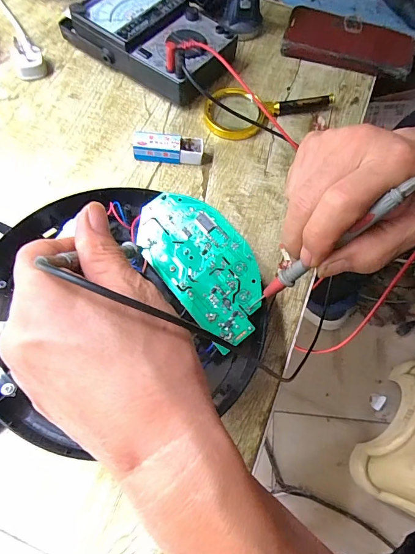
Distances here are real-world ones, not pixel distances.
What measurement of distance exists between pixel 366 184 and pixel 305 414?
0.655m

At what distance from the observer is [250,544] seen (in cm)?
12.5

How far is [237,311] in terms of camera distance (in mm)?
275

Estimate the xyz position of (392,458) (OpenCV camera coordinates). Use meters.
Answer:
(0.331, 0.326, 0.623)

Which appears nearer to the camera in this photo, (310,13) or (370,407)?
(310,13)

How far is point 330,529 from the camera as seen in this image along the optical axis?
2.178 ft

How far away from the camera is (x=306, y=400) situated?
0.749 meters

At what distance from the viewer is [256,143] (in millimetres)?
394

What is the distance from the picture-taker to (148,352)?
142 millimetres

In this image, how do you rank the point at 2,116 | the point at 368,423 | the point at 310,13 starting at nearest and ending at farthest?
the point at 2,116, the point at 310,13, the point at 368,423

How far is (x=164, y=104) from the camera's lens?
0.408 metres

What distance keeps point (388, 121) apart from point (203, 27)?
0.498 meters

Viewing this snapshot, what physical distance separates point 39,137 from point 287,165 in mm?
277

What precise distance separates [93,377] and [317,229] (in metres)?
0.144

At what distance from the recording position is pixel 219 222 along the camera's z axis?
0.298 metres

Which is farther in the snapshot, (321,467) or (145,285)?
(321,467)

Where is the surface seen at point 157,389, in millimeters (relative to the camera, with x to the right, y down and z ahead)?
(-20, 44, 136)

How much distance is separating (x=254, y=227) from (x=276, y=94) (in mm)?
190

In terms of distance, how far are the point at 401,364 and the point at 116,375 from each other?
0.807 metres

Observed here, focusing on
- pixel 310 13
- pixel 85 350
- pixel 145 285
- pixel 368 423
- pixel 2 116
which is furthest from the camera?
pixel 368 423

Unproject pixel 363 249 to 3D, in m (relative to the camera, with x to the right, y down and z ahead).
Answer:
(0.097, -0.017, 0.215)

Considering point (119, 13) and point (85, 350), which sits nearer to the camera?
point (85, 350)

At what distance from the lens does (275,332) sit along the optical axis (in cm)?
31.2
